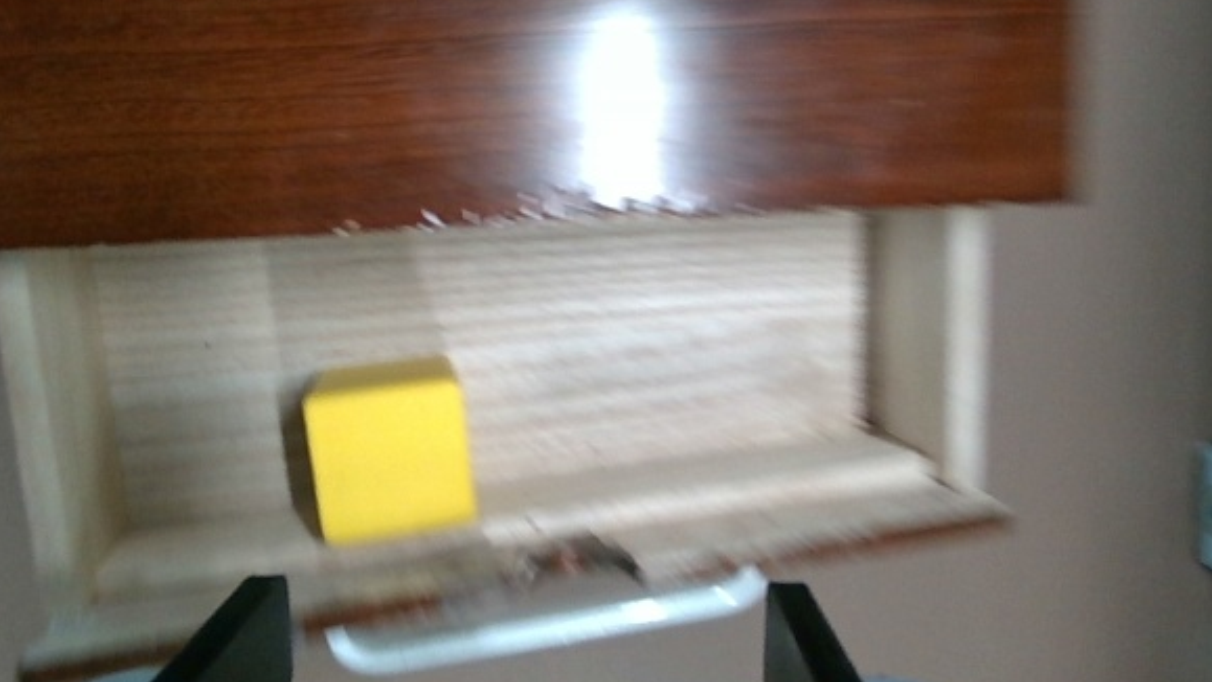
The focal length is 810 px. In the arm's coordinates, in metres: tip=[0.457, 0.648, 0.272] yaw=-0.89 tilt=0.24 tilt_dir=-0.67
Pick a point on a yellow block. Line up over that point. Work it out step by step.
Yellow block: pixel (386, 427)
Going straight down, the gripper lands at: (478, 468)
Error right in the picture: about -0.029 m
Error up in the picture: about 0.015 m
Picture right, in the arm's axes = (cos(yaw), sin(yaw)) = (cos(-0.89), sin(-0.89)) = (0.629, -0.777)
Picture up, in the arm's axes = (-sin(yaw), cos(yaw)) = (0.777, 0.629)
Move = error right * picture right + error up * picture up = -0.029 * (0.629, -0.777) + 0.015 * (0.777, 0.629) = (-0.007, 0.032) m
Target = tip + move = (0.457, 0.648) + (-0.007, 0.032) = (0.450, 0.680) m
Distance to move = sqrt((-0.007)^2 + 0.032^2) = 0.033 m
Lined up to begin with (within 0.02 m)? 0.033 >= 0.02, so no
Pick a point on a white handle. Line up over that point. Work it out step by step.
White handle: pixel (367, 649)
Going straight down, the gripper lands at: (478, 468)
Error right in the picture: about -0.039 m
Error up in the picture: about -0.065 m
Picture right, in the arm's axes = (cos(yaw), sin(yaw)) = (cos(-0.89), sin(-0.89)) = (0.629, -0.777)
Picture up, in the arm's axes = (-sin(yaw), cos(yaw)) = (0.777, 0.629)
Move = error right * picture right + error up * picture up = -0.039 * (0.629, -0.777) + (-0.065) * (0.777, 0.629) = (-0.075, -0.011) m
Target = tip + move = (0.457, 0.648) + (-0.075, -0.011) = (0.382, 0.637) m
Distance to move = sqrt((-0.075)^2 + (-0.011)^2) = 0.076 m
Lined up to begin with (within 0.02 m)? 0.076 >= 0.02, so no
